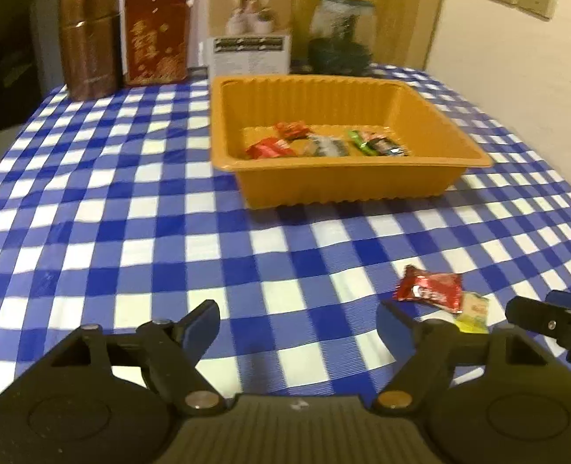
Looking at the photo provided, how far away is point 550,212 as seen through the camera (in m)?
0.346

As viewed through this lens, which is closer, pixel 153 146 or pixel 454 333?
pixel 454 333

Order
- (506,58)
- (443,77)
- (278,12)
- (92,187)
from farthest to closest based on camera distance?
1. (443,77)
2. (506,58)
3. (278,12)
4. (92,187)

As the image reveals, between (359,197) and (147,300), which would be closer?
(147,300)

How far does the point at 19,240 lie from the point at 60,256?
63 millimetres

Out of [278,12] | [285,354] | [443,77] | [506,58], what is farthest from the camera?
[443,77]

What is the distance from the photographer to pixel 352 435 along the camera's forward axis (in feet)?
0.166

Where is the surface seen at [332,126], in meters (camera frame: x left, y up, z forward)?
(-0.064, 0.145, 0.433)

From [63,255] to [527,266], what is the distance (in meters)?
0.444

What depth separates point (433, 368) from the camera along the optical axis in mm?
70

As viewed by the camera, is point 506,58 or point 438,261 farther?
point 506,58

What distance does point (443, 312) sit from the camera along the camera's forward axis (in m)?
0.232

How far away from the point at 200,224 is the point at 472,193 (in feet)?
1.032

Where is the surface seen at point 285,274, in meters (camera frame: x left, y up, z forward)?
(0.000, -0.033, 0.255)

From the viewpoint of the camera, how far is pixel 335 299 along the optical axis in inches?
9.49

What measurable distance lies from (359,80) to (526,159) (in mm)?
328

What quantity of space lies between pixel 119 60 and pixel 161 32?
0.093 m

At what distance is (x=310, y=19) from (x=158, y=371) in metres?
0.696

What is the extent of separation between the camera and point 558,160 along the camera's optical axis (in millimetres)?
427

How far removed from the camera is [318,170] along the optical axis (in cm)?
26.8

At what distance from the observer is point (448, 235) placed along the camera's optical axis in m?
0.298

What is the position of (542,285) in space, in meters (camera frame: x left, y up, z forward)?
(-0.259, -0.056, 0.255)

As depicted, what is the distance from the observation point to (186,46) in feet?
1.542
